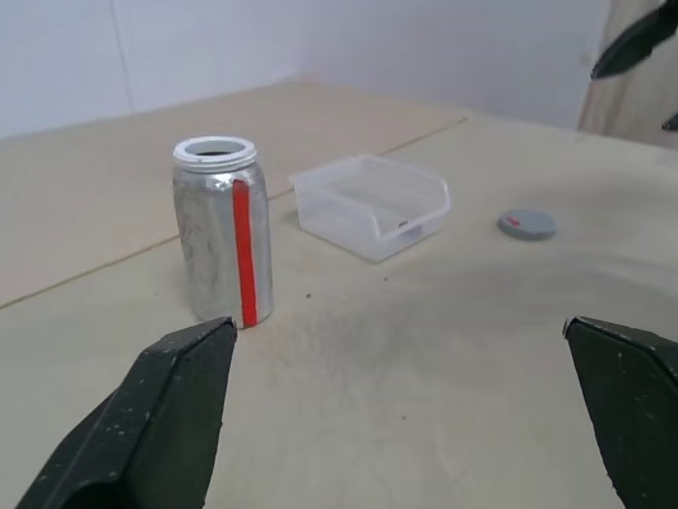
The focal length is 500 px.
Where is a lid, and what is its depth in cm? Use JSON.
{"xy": [526, 226], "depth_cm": 40.5}
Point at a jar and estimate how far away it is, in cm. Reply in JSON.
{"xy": [222, 231], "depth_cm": 26.8}
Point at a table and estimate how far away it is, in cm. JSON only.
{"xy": [403, 383], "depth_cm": 25.9}
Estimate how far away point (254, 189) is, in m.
0.266
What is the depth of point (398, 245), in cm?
37.0
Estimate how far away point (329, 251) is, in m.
0.375
